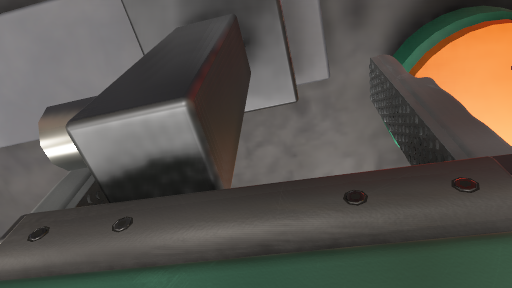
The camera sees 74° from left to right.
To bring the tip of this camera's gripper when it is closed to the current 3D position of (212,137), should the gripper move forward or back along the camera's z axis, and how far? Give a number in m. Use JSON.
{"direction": "back", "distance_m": 0.105}

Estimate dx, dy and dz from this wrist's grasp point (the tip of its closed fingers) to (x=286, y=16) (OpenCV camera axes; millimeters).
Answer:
(12, -44, 2)

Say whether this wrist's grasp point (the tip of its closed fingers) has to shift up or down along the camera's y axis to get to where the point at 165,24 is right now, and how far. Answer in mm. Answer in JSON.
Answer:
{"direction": "up", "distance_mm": 29}

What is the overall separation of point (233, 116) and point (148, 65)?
0.030m

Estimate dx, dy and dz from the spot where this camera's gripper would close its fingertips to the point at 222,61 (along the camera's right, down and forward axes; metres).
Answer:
(-0.015, 0.000, -0.079)

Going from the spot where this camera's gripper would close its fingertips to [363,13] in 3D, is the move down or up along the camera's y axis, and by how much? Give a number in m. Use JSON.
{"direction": "up", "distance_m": 0.051}

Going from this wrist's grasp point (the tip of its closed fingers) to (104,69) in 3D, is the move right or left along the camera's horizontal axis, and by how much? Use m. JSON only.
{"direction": "left", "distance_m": 0.098}

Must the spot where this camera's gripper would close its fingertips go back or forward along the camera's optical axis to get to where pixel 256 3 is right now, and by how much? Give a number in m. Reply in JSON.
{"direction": "back", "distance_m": 0.034}

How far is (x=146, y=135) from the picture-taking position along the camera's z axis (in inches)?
2.88

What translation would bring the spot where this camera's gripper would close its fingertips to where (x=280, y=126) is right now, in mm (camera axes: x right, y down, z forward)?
(12, 14, 55)

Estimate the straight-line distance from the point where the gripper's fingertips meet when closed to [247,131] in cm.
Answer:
6.2

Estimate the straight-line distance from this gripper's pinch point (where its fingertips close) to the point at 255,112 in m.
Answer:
0.051

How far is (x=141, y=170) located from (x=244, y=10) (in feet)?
0.332

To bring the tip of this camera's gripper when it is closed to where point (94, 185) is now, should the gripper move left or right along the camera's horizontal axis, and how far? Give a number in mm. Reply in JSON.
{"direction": "left", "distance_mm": 60}

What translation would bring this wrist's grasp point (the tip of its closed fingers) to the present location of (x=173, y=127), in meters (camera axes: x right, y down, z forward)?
(-0.023, 0.022, -0.112)

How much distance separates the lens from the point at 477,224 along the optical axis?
0.186 feet

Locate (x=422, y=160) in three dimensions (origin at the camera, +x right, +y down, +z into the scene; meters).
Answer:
(0.056, 0.006, 0.114)

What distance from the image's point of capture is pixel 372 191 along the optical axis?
0.069m

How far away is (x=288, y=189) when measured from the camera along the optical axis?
0.244 ft

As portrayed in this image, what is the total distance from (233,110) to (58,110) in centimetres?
5.2
